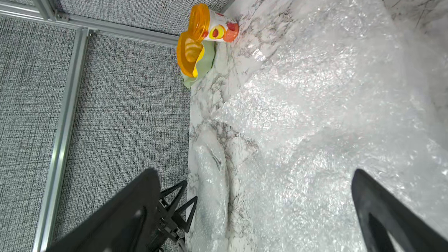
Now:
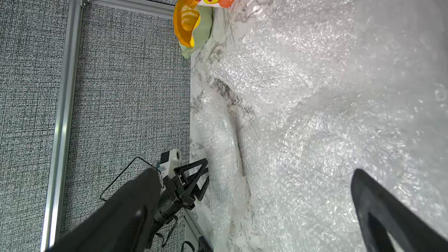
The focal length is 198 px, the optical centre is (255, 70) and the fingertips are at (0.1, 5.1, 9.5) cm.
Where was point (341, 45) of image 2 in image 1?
[341, 92]
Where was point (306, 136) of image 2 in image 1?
[311, 174]
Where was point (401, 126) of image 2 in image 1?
[400, 169]
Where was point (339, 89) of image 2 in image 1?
[341, 129]
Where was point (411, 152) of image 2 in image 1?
[409, 194]
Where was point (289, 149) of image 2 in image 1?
[295, 185]
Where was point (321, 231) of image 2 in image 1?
out of view
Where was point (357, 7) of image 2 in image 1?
[354, 62]
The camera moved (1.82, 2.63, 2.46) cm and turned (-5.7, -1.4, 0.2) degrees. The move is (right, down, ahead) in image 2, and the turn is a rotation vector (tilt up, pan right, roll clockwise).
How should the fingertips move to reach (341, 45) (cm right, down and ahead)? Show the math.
In image 1: (341, 92)
Lens distortion: small, but non-square pixels can throw off triangulation
Depth by eye ≈ 24.4 cm
Right of the camera ≈ 10.6 cm
Down from the camera ≈ -2.8 cm
From the fingertips = (right, down, depth) - fingertips = (10.6, -2.8, 24.4) - (0.1, 5.1, 9.5) = (10.5, -7.9, 14.9) cm
Would the fingertips close on that exact spot? no
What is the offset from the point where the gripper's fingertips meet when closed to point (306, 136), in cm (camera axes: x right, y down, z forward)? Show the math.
In image 1: (311, 174)
Lens distortion: small, but non-square pixels can throw off triangulation
Depth by eye ≈ 28.1 cm
Right of the camera ≈ 7.2 cm
Down from the camera ≈ 8.8 cm
From the fingertips = (right, down, depth) - fingertips = (7.2, 8.8, 28.1) - (0.1, 5.1, 9.5) = (7.1, 3.7, 18.6) cm
Would the fingertips close on that exact spot? no
